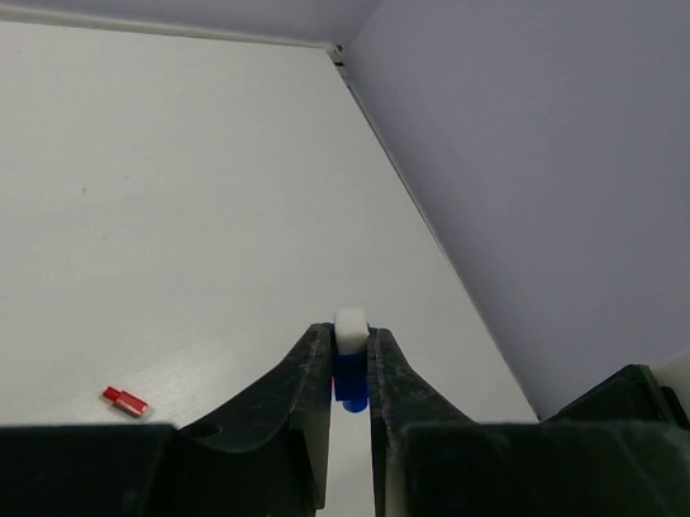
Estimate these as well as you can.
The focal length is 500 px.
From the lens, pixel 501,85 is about 28 in away.
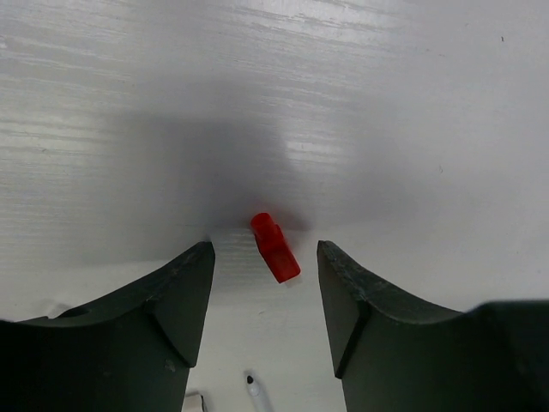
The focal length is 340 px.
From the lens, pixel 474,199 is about 7 in away.
